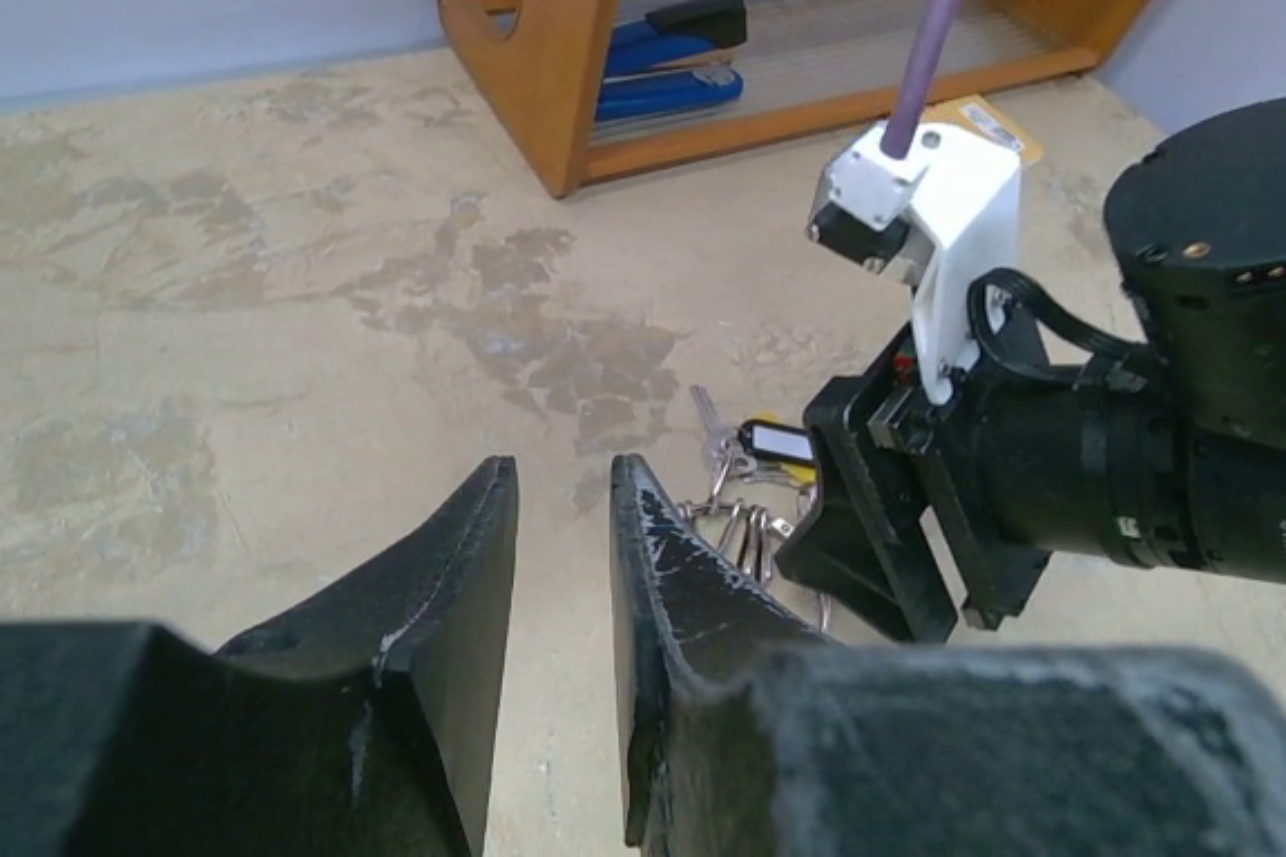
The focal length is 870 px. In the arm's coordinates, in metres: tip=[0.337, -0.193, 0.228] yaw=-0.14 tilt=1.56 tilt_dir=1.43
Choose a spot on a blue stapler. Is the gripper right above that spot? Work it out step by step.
Blue stapler: pixel (706, 25)
Spot straight below the gripper: (486, 793)
Error right in the image ≈ 0.094 m
Error up in the image ≈ 0.418 m
Image right, in the arm's axes = (cos(yaw), sin(yaw)) = (cos(-0.14), sin(-0.14)) = (0.990, -0.140)
Image up, in the arm's axes = (-sin(yaw), cos(yaw)) = (0.140, 0.990)
Move = error right · image right + error up · image up = 0.094 · (0.990, -0.140) + 0.418 · (0.140, 0.990) = (0.152, 0.401) m
Target = tip + move = (0.337, -0.193) + (0.152, 0.401) = (0.489, 0.208) m
Distance to move = √(0.152² + 0.401²) = 0.429 m
Lined up (within 0.02 m)? 0.429 ≥ 0.02, so no
